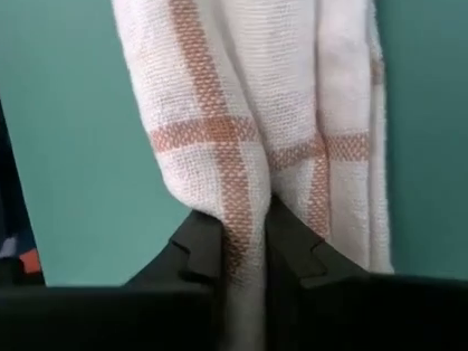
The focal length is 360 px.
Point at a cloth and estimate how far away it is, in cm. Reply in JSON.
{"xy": [247, 27], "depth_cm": 9.8}
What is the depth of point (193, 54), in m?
0.094
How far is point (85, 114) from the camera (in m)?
0.228
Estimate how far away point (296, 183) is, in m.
0.105
